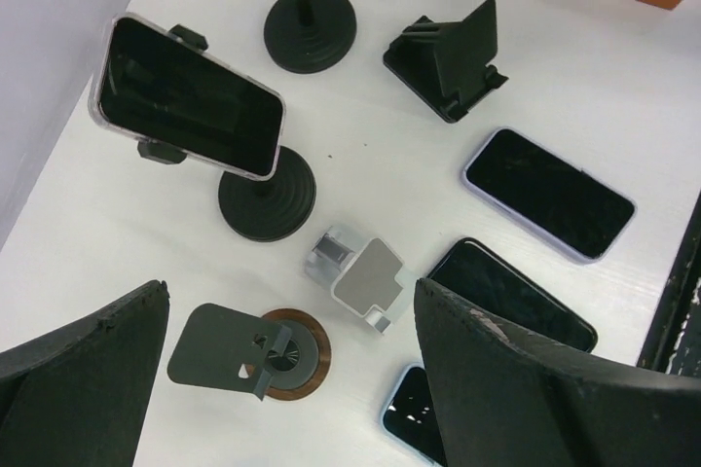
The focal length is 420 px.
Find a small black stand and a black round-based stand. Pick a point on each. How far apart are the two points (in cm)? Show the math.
Small black stand: at (438, 55), depth ~ 37.4 cm
Black round-based stand: at (310, 24), depth ~ 49.1 cm
Difference across the image ~ 14.0 cm
Depth difference = 49.1 - 37.4 = 11.7 cm
Distance = sqrt(difference across the image**2 + depth difference**2) = sqrt(14.0**2 + 11.7**2) = 18.2 cm
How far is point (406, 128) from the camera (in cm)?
46.2
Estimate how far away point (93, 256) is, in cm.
51.5
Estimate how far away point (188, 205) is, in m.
0.50
